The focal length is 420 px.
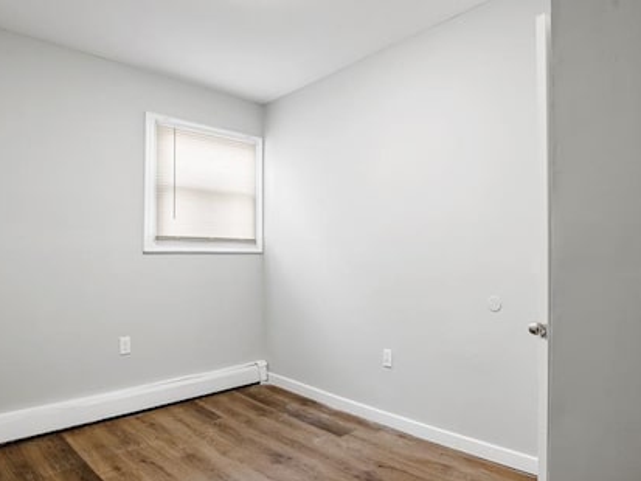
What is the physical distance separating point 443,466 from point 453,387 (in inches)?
16.3

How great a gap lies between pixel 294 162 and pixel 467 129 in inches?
62.0

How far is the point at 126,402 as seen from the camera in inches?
117

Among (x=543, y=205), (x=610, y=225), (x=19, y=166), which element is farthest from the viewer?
(x=19, y=166)

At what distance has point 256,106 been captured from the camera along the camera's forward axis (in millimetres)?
3764

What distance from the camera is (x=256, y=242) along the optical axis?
12.3 feet

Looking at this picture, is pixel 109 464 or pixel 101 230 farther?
pixel 101 230

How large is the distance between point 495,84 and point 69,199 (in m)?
2.70

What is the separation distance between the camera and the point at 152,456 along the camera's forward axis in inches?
91.9

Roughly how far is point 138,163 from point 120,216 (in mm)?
402

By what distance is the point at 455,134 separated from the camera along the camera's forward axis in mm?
2328

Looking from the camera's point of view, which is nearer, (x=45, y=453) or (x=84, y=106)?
(x=45, y=453)

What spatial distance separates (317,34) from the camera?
258 cm

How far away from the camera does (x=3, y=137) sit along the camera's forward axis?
8.71 ft

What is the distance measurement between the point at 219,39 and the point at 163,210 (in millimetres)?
1298

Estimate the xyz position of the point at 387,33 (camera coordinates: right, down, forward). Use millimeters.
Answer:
(412, -1257, 2525)

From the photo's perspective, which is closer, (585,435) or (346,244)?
(585,435)

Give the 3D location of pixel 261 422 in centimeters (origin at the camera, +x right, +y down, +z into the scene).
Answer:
(-37, 119, 277)

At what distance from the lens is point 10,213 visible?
267cm

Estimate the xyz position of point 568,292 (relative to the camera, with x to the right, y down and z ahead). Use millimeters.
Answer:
(542, 114, 872)

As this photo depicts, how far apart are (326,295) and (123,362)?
1.49 m

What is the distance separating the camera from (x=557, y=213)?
0.89 metres

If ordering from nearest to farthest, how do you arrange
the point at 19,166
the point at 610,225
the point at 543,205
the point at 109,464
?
the point at 610,225, the point at 543,205, the point at 109,464, the point at 19,166
